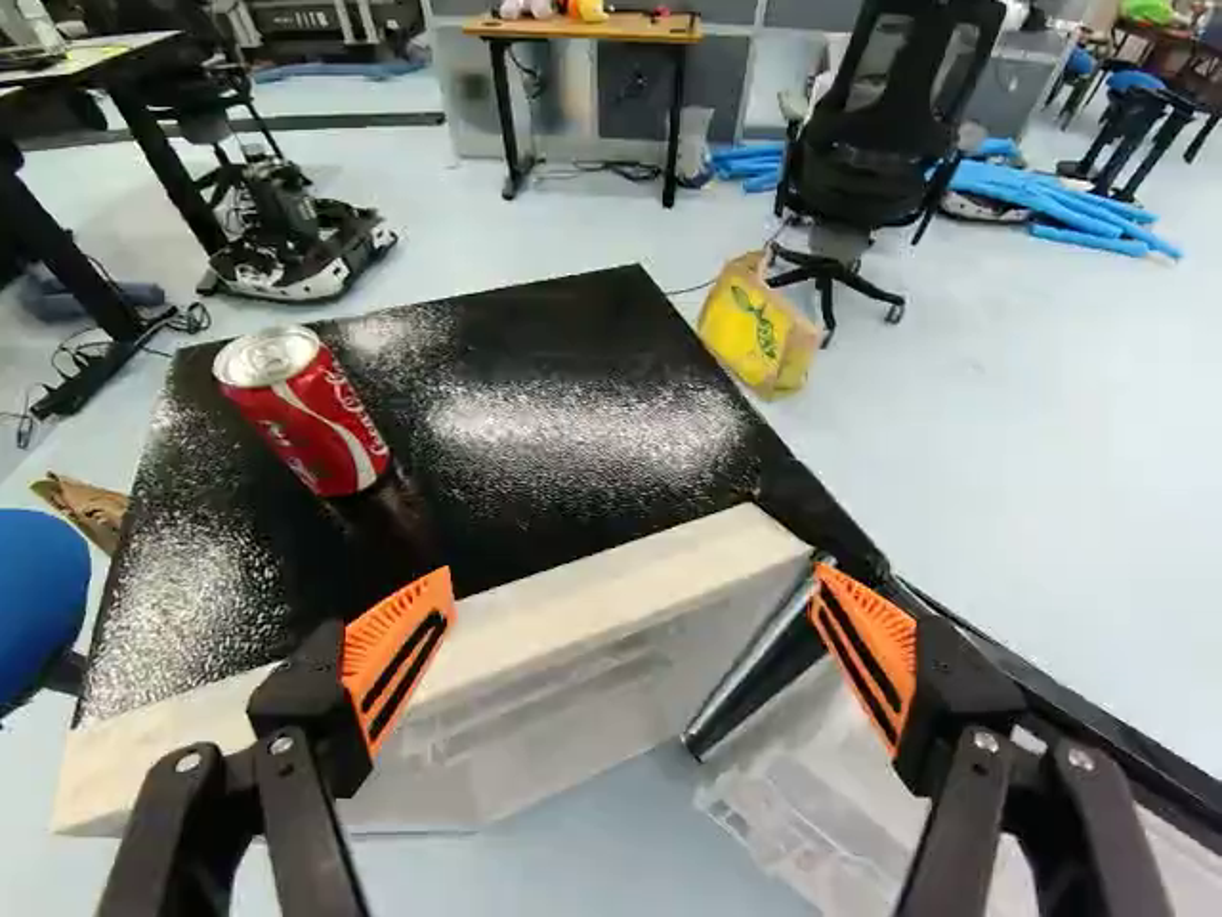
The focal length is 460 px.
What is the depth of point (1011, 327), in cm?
189.2
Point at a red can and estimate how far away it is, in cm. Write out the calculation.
Location: (291, 386)
Endpoints: (268, 441), (345, 375)
Apparent size = sqrt((345 - 268)**2 + (441 - 375)**2) = 101 px
True size ~ 6.1 cm
Distance = focal length * true size / apparent size = 460 * 6.1 / 101 = 27.8 cm
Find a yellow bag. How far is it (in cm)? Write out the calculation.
Location: (760, 339)
Endpoints: (718, 277), (798, 386)
Apparent size = sqrt((798 - 718)**2 + (386 - 277)**2) = 135 px
True size ~ 47.9 cm
Distance = focal length * true size / apparent size = 460 * 47.9 / 135 = 163.2 cm
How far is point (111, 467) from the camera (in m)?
1.30
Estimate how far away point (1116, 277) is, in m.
2.21
